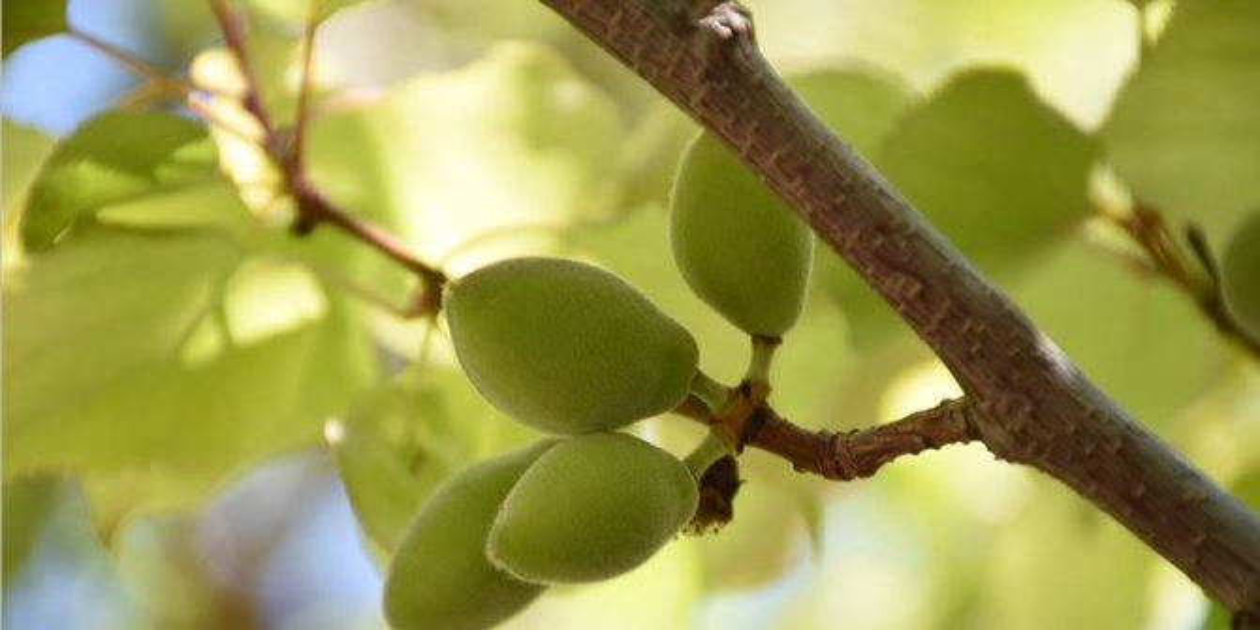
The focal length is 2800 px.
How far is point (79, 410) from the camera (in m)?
0.387
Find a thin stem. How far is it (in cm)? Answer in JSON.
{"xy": [162, 81], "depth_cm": 39.6}
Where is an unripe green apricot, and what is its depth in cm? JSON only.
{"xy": [567, 345], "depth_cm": 30.5}
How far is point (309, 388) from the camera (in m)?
0.400
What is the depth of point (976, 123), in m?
0.383
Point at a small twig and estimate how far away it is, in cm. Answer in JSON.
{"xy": [839, 444], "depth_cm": 30.5}
